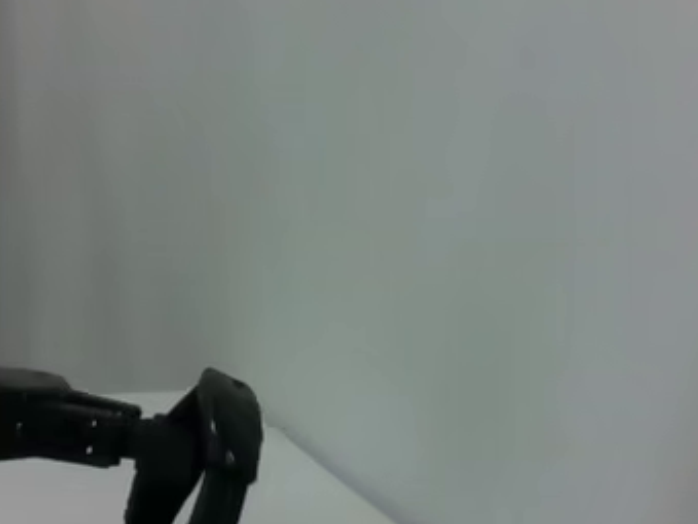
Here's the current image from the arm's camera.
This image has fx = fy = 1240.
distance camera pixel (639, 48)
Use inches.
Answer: 19.8 inches, roughly.
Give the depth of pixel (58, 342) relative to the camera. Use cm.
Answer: Close to 116.3 centimetres.
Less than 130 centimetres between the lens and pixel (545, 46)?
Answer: Yes
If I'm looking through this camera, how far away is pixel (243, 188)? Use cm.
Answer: Looks like 81.3 centimetres.
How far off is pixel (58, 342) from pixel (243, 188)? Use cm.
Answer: Roughly 42.4 centimetres in a straight line.
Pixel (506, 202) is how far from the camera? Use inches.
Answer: Looks like 22.7 inches.
